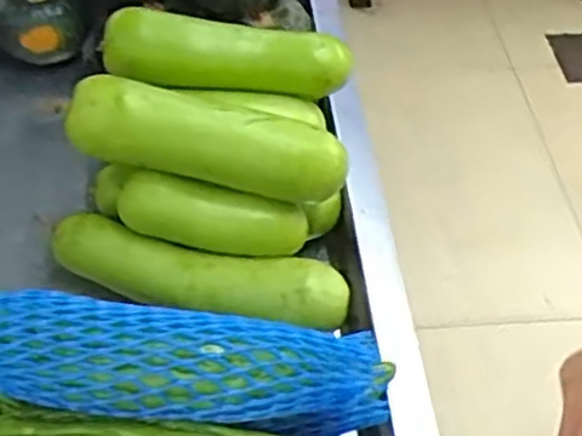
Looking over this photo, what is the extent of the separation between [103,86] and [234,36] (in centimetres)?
14.1

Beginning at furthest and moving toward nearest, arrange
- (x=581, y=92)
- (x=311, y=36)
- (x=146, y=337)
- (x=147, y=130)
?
1. (x=581, y=92)
2. (x=311, y=36)
3. (x=147, y=130)
4. (x=146, y=337)

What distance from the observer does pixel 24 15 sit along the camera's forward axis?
89.7cm

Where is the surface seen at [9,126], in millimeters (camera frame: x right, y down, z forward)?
(-302, -98, 868)

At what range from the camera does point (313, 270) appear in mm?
686

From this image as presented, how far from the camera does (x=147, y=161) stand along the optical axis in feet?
2.19

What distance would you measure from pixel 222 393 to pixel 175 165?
251mm

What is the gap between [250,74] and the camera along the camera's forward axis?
0.73m

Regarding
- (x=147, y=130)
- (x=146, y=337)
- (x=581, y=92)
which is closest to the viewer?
(x=146, y=337)

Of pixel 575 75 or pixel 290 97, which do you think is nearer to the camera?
pixel 290 97

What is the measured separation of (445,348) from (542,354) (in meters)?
0.21

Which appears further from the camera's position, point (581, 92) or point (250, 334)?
point (581, 92)

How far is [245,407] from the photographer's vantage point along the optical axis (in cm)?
48.2

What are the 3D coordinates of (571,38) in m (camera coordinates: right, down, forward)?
(0.816, -0.523, 2.336)

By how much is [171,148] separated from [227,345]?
9.08 inches

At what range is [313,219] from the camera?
75.0 centimetres

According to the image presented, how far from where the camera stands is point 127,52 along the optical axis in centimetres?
69.6

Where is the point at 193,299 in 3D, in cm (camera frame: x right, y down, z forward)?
(-8.2, 6.9, 68.0)

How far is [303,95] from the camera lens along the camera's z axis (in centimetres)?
75.3

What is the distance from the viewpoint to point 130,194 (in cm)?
68.8

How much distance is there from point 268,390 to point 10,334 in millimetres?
152

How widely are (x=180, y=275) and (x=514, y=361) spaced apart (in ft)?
3.69

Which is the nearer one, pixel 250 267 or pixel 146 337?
pixel 146 337
